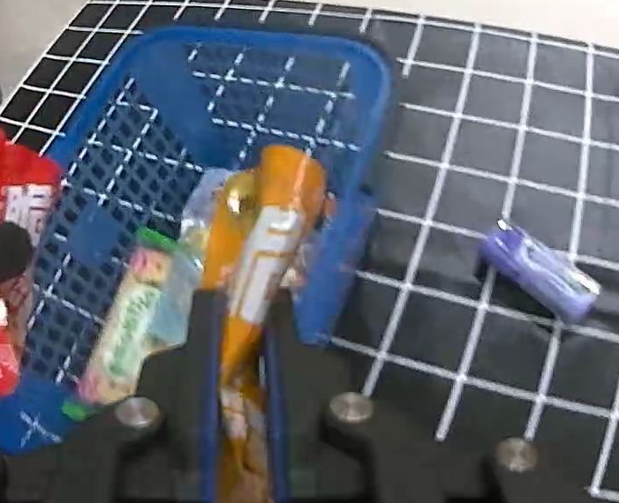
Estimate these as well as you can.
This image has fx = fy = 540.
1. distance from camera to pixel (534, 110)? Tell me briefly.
Estimated at 0.366 m.
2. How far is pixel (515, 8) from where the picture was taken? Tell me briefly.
About 0.978 m.
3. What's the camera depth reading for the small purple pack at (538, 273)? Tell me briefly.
0.297 m from the camera.
